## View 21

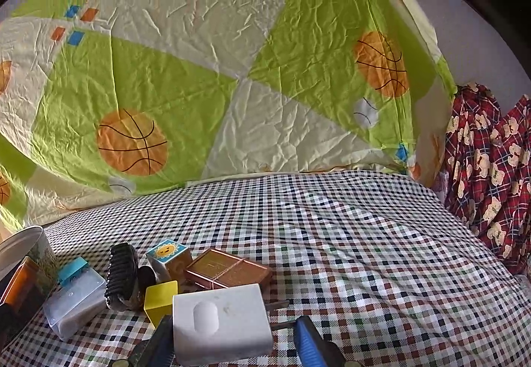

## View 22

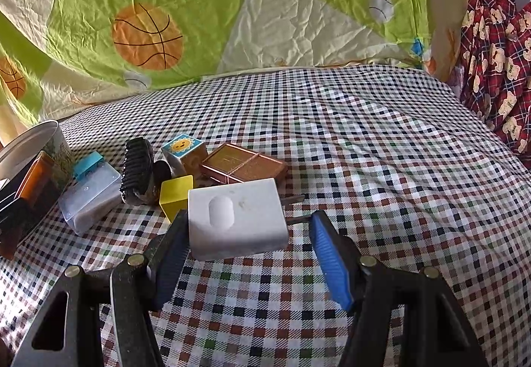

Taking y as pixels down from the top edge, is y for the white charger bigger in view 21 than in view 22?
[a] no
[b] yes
b
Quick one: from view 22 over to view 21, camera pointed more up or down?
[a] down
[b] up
b
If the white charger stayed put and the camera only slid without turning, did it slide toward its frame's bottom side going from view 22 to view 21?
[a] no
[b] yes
a
